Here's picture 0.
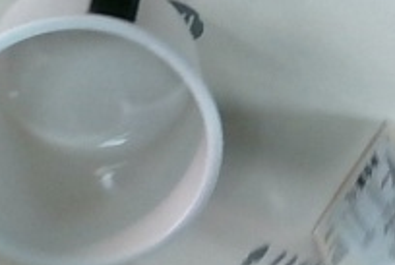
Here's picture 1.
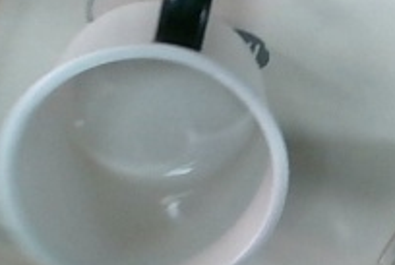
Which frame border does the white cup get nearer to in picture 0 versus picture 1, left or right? left
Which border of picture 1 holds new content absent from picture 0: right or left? left
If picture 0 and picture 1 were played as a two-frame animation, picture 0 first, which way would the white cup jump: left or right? right
